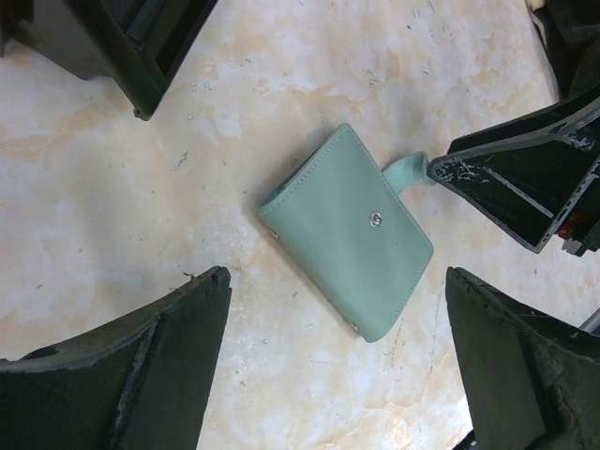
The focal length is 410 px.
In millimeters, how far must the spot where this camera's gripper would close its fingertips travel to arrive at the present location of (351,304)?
77

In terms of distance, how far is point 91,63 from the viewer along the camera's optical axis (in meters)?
0.154

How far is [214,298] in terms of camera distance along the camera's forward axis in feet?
0.435

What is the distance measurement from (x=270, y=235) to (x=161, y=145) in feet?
0.221

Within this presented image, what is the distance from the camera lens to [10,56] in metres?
0.159

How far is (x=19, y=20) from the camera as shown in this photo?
142 mm

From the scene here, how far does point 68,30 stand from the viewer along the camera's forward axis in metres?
0.134

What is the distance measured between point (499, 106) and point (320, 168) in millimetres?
230

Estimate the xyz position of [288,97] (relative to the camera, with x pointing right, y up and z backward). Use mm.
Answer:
(-6, 70, -225)

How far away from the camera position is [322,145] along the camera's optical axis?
0.705ft

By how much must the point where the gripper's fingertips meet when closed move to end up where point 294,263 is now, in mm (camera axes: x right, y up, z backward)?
(-16, -2, -72)

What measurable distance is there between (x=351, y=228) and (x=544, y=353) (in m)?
0.149

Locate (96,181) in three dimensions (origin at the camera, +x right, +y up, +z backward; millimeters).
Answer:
(-82, 18, -172)

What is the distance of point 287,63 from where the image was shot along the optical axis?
227 millimetres

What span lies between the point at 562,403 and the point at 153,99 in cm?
15.2

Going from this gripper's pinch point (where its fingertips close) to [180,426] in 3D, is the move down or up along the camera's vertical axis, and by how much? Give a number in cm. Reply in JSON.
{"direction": "down", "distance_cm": 3.2}

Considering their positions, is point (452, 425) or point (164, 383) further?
point (452, 425)

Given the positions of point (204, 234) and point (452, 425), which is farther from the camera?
point (452, 425)

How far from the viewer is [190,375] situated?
0.113 m

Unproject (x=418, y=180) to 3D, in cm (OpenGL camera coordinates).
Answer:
(8.4, 3.2, -28.1)

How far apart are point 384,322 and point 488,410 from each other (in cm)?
12.9

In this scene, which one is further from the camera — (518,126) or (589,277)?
(589,277)

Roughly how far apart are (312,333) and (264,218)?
0.071 meters

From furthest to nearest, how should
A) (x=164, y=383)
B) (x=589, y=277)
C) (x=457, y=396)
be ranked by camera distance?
(x=589, y=277) → (x=457, y=396) → (x=164, y=383)

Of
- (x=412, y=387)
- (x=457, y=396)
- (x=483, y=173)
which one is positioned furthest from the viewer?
(x=457, y=396)

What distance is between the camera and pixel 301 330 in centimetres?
22.0

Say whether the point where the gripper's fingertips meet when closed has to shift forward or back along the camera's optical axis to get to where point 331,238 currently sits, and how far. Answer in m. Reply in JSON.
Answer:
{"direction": "forward", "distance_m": 0.064}
